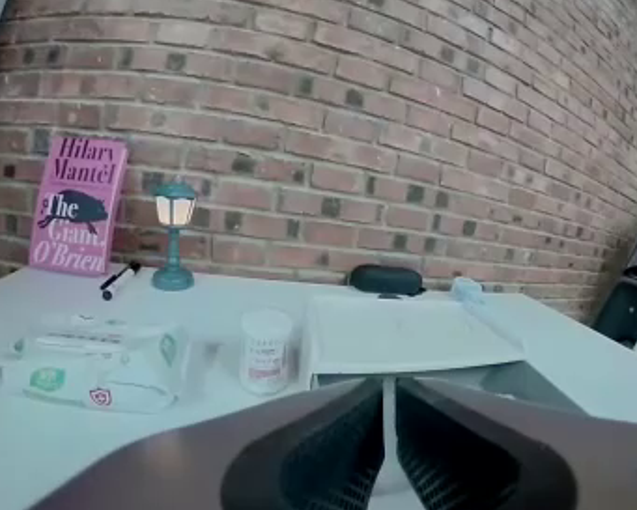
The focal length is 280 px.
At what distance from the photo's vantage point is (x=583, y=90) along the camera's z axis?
1.938 ft

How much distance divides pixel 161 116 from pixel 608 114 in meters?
1.391

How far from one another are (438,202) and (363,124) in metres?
0.256

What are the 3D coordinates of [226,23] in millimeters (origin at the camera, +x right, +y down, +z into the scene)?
(-201, -444, 462)

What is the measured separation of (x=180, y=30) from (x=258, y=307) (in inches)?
21.47

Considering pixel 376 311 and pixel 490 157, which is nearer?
pixel 376 311

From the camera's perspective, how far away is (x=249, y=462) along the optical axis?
0.053 m

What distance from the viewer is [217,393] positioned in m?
0.273

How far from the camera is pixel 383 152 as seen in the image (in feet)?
1.883

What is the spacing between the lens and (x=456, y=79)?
545 millimetres

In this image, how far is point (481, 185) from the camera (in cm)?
62.8

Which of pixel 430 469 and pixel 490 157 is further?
pixel 490 157

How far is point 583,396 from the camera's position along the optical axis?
25.8cm

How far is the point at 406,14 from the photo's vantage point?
49.1 centimetres

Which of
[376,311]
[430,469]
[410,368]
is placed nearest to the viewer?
[430,469]

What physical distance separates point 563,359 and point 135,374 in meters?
0.593

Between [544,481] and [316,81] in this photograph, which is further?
[316,81]

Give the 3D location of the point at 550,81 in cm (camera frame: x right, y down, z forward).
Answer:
(66.2, -53.2, 57.0)

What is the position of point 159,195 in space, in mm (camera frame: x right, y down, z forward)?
(-262, -94, 447)

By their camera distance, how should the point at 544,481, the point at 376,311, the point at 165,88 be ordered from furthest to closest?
the point at 165,88 → the point at 376,311 → the point at 544,481

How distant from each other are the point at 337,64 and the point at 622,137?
1188 mm

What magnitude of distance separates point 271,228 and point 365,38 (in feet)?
1.476

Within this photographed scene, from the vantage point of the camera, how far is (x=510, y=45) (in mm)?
531
